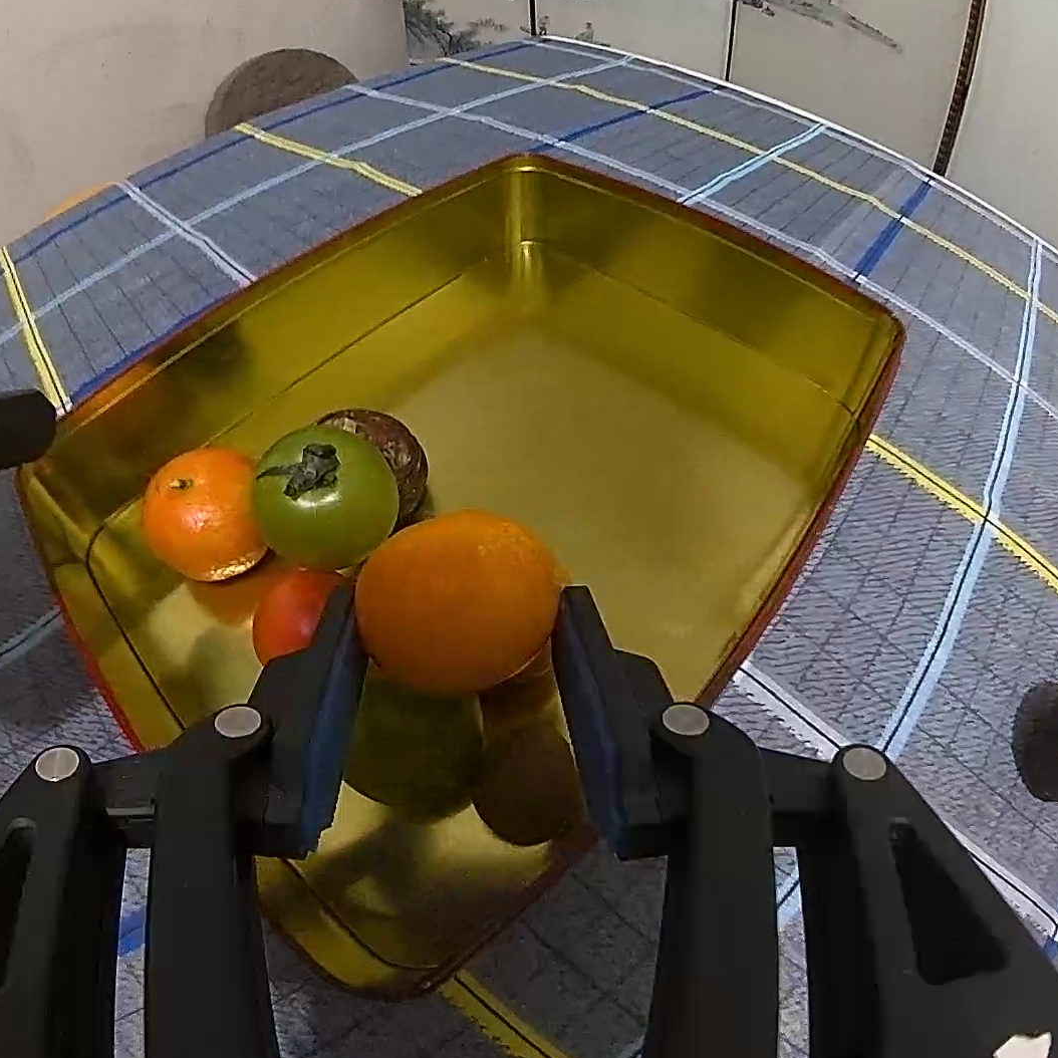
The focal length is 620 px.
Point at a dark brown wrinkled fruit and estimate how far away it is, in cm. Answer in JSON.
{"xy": [409, 454], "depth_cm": 18.1}
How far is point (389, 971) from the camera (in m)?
0.105
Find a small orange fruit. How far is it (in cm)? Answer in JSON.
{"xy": [459, 598], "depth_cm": 10.0}
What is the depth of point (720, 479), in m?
0.189
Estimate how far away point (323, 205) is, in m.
0.329
